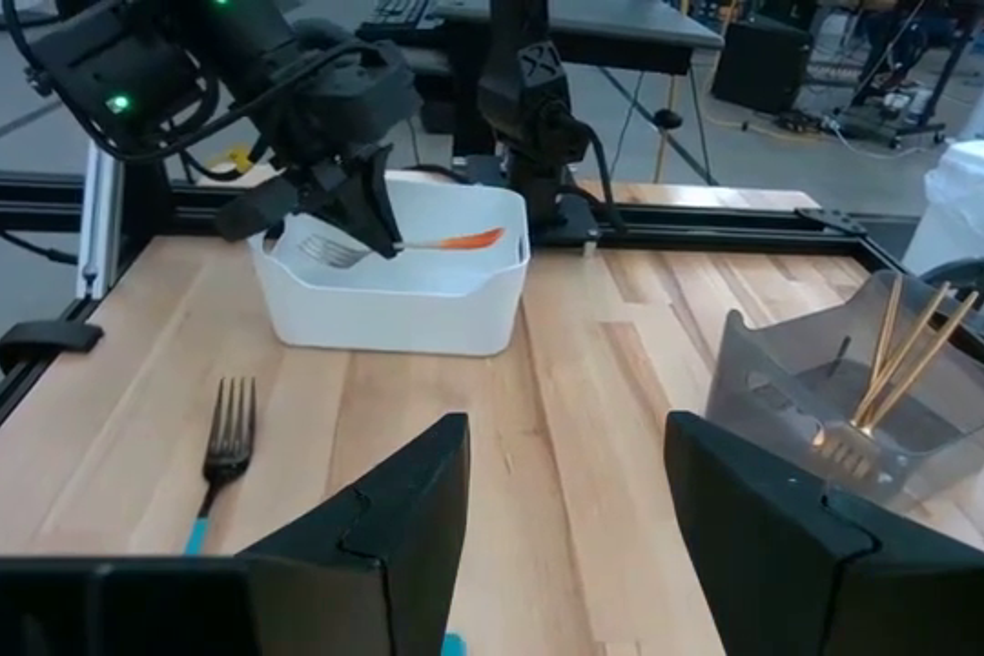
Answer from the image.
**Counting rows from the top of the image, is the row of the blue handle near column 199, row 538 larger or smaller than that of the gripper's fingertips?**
larger

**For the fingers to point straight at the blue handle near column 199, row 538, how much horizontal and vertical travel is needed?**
176 millimeters to the left; 150 millimeters down

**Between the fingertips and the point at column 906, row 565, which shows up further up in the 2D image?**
the fingertips

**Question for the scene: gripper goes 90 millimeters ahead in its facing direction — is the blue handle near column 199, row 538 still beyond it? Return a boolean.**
true

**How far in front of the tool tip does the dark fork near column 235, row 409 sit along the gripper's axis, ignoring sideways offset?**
around 238 millimeters

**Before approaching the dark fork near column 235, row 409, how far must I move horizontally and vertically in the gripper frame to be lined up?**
193 millimeters to the left; 123 millimeters down

